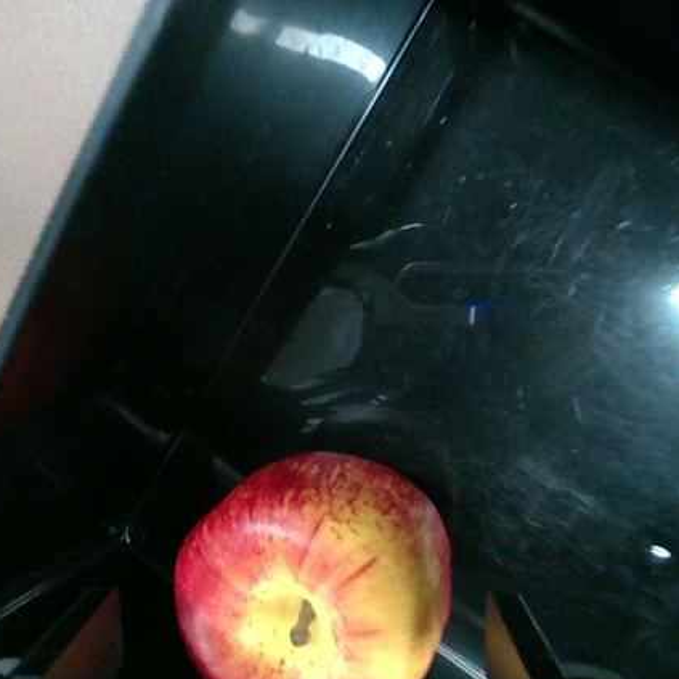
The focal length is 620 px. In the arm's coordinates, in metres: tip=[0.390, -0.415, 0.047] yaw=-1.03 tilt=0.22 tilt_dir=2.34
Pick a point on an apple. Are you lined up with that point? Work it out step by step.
Apple: at (313, 585)
Going straight down, the gripper lands at: (303, 627)
Gap right in the picture ≈ 0.009 m
Gap up in the picture ≈ 0.020 m
Picture right, in the arm's axes = (cos(yaw), sin(yaw)) = (cos(-1.03), sin(-1.03)) = (0.515, -0.857)
Picture up, in the arm's axes = (-sin(yaw), cos(yaw)) = (0.857, 0.515)
Move = gap right × picture right + gap up × picture up = 0.009 × (0.515, -0.857) + 0.020 × (0.857, 0.515) = (0.022, 0.003) m
New position = tip + move = (0.390, -0.415) + (0.022, 0.003) = (0.412, -0.412) m
Distance to move = √(0.022² + 0.003²) = 0.022 m
Lined up (within 0.02 m)? 0.022 ≥ 0.02, so no
